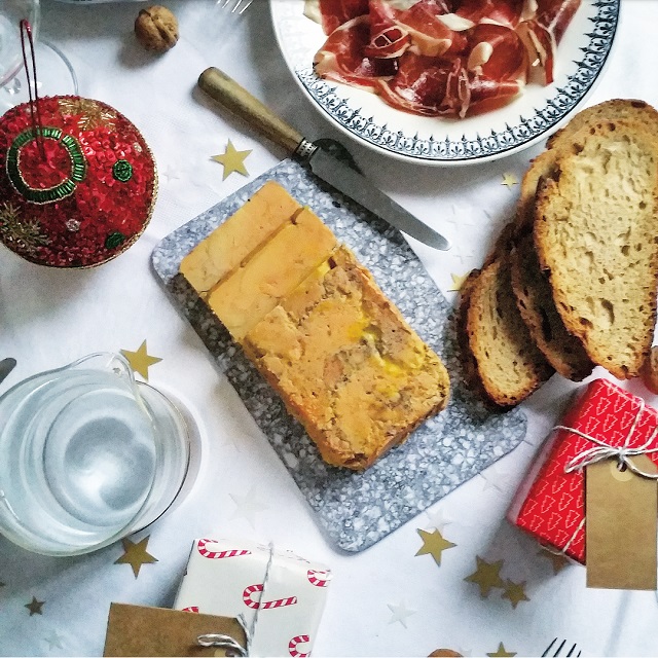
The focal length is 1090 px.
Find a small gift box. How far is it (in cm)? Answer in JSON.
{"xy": [257, 592], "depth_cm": 68.9}
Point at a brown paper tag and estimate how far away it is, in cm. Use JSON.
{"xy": [165, 631], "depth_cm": 66.2}
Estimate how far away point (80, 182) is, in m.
0.644
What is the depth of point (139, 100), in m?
0.767
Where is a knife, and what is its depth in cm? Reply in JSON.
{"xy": [316, 157], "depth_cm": 75.5}
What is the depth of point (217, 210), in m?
0.761
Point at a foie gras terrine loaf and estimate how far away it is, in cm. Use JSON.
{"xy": [320, 331], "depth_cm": 71.3}
